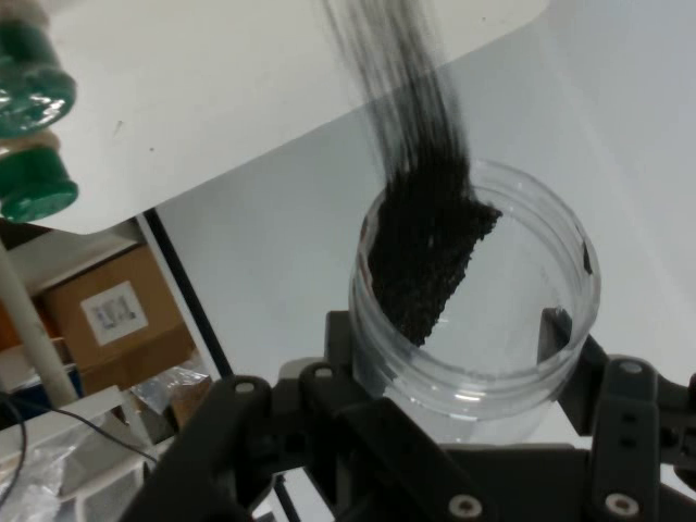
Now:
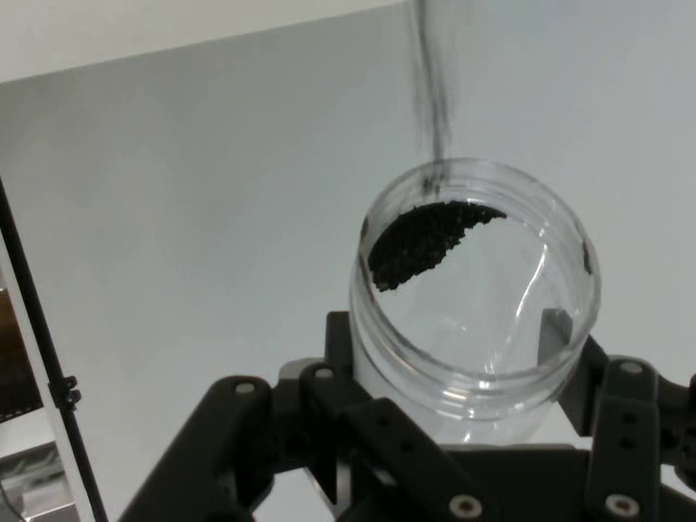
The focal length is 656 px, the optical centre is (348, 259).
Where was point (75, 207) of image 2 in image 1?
[255, 296]
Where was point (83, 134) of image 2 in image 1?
[251, 229]
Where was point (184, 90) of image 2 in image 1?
[331, 169]
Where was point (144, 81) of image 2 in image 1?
[294, 169]
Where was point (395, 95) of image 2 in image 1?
[536, 123]
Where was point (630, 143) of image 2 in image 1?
out of view
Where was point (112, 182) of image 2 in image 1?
[283, 267]
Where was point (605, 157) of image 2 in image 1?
out of view
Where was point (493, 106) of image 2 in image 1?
[647, 108]
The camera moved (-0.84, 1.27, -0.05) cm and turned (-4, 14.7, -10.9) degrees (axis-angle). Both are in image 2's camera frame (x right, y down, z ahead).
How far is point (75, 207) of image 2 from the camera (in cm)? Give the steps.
Match in image 1: (255, 296)
Lens distortion: small
With the camera's turn undone = (255, 296) rotated by (4, -14.7, 10.9) degrees = (72, 215)
Shift in y = 215 − 207 = 8 px, too small to triangulate
Depth ≈ 107.5 cm
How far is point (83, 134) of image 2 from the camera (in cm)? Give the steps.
Match in image 1: (251, 229)
Lens distortion: small
With the camera's turn undone = (251, 229) rotated by (4, -14.7, 10.9) degrees = (81, 143)
Shift in y = 143 − 134 = 9 px, too small to triangulate
Depth ≈ 106.7 cm
